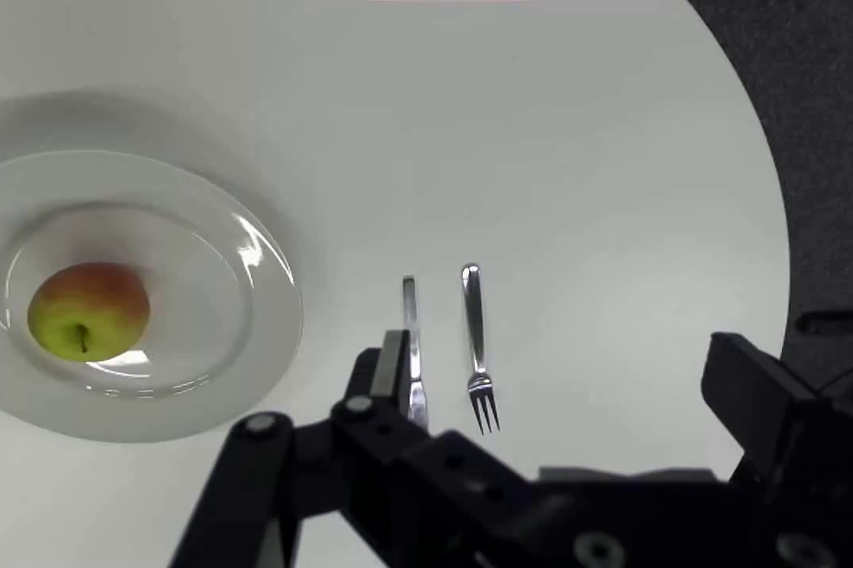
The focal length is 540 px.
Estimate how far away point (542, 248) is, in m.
0.488
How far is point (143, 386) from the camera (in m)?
0.457
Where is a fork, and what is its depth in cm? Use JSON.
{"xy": [479, 385], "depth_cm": 54.6}
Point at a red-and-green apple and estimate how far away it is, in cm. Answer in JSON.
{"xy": [89, 308], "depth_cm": 35.2}
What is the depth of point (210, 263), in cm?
41.7
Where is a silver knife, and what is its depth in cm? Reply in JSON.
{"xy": [409, 289], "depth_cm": 47.6}
